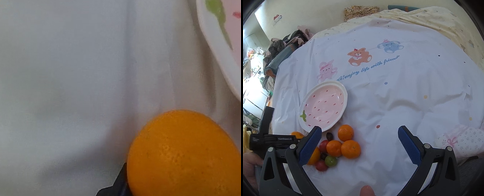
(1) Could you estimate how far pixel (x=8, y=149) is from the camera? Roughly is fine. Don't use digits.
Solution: twelve centimetres
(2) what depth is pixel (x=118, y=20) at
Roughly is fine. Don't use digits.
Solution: twelve centimetres
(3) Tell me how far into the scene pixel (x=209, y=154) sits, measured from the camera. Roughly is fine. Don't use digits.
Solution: eight centimetres
